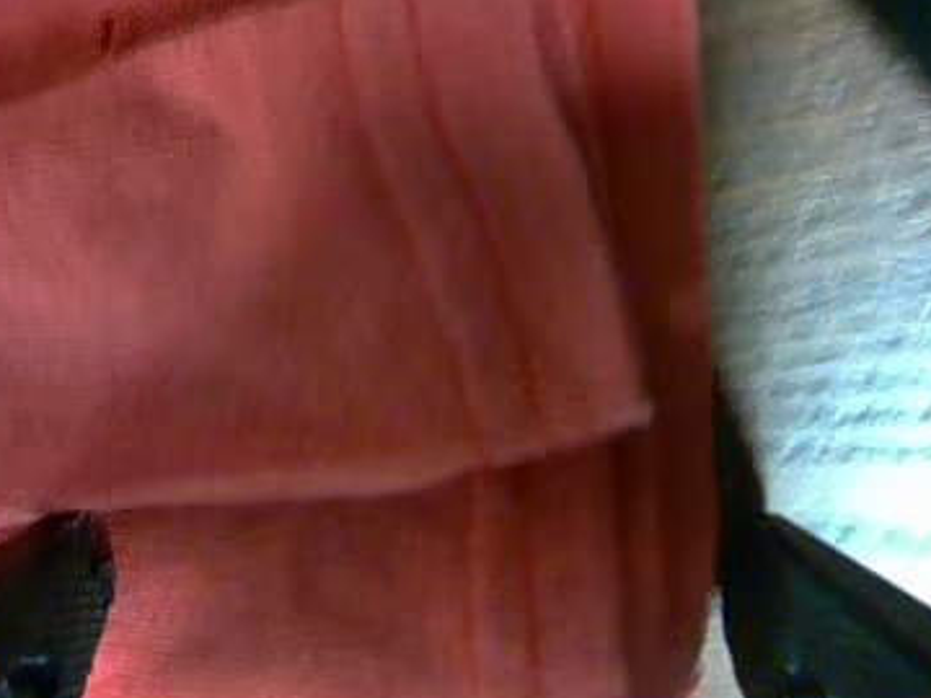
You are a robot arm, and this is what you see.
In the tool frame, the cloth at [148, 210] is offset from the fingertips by 2.9 cm left, 3.6 cm up and 1.4 cm forward.
